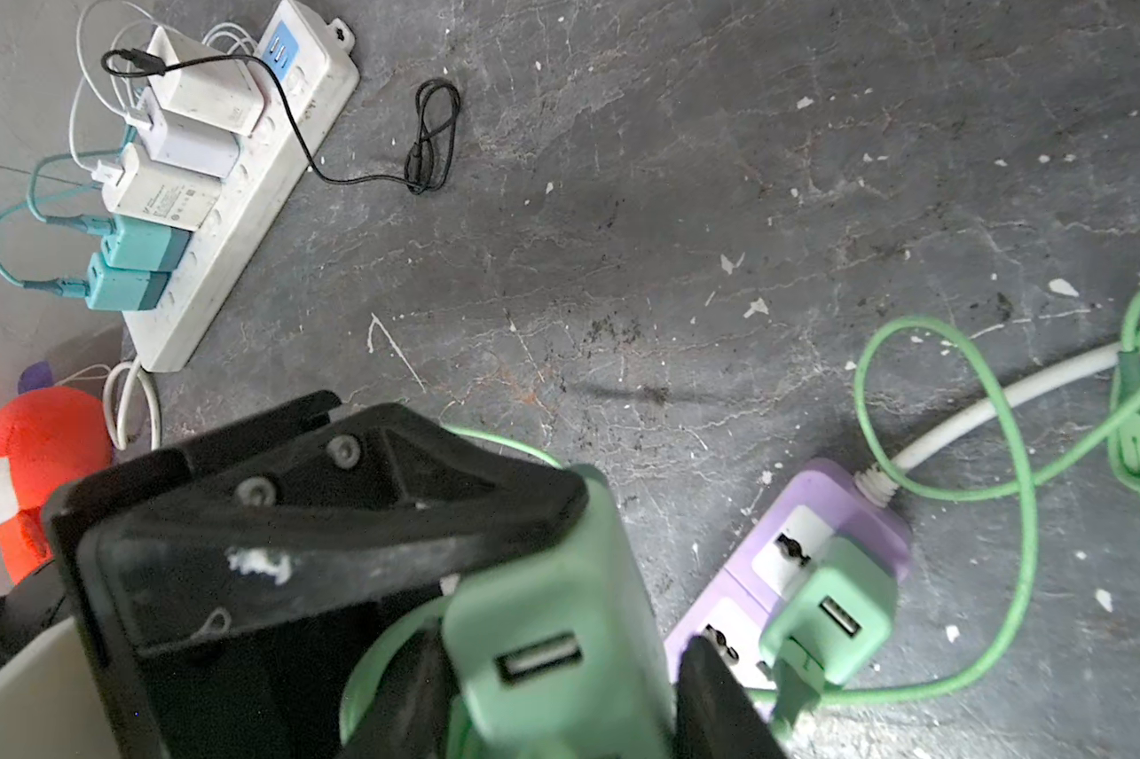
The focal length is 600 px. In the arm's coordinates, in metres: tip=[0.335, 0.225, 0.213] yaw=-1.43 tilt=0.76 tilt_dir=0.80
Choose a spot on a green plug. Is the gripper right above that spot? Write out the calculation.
Green plug: pixel (551, 663)
Going straight down, the gripper lands at: (560, 657)
Gap right in the image ≈ 0.005 m
Gap up in the image ≈ 0.004 m
Image right, in the arm's axes = (cos(yaw), sin(yaw)) = (cos(-1.43), sin(-1.43)) = (0.140, -0.990)
Image up, in the arm's axes = (-sin(yaw), cos(yaw)) = (0.990, 0.140)
Move = gap right × image right + gap up × image up = 0.005 × (0.140, -0.990) + 0.004 × (0.990, 0.140) = (0.005, -0.004) m
Target = tip + move = (0.335, 0.225) + (0.005, -0.004) = (0.340, 0.221) m
Length of the move = √(0.005² + (-0.004)²) = 0.006 m
Lined up (within 0.02 m)? 0.006 < 0.02, so yes
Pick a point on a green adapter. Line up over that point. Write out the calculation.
Green adapter: pixel (833, 622)
Going straight down, the gripper lands at: (560, 657)
Gap right in the image ≈ 0.025 m
Gap up in the image ≈ -0.029 m (as if seen from straight overhead; perspective puts the point's pixel above the landing spot)
Image right, in the arm's axes = (cos(yaw), sin(yaw)) = (cos(-1.43), sin(-1.43)) = (0.140, -0.990)
Image up, in the arm's axes = (-sin(yaw), cos(yaw)) = (0.990, 0.140)
Move = gap right × image right + gap up × image up = 0.025 × (0.140, -0.990) + (-0.029) × (0.990, 0.140) = (-0.025, -0.029) m
Target = tip + move = (0.335, 0.225) + (-0.025, -0.029) = (0.310, 0.196) m
Length of the move = √((-0.025)² + (-0.029)²) = 0.038 m
Lined up before the move (within 0.02 m)? 0.038 ≥ 0.02, so no
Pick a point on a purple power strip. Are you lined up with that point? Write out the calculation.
Purple power strip: pixel (837, 489)
Going straight down, the gripper lands at: (560, 657)
Gap right in the image ≈ 0.024 m
Gap up in the image ≈ 0.004 m
Image right, in the arm's axes = (cos(yaw), sin(yaw)) = (cos(-1.43), sin(-1.43)) = (0.140, -0.990)
Image up, in the arm's axes = (-sin(yaw), cos(yaw)) = (0.990, 0.140)
Move = gap right × image right + gap up × image up = 0.024 × (0.140, -0.990) + 0.004 × (0.990, 0.140) = (0.007, -0.023) m
Target = tip + move = (0.335, 0.225) + (0.007, -0.023) = (0.342, 0.202) m
Length of the move = √(0.007² + (-0.023)²) = 0.024 m
Lined up (within 0.02 m)? 0.024 ≥ 0.02, so no
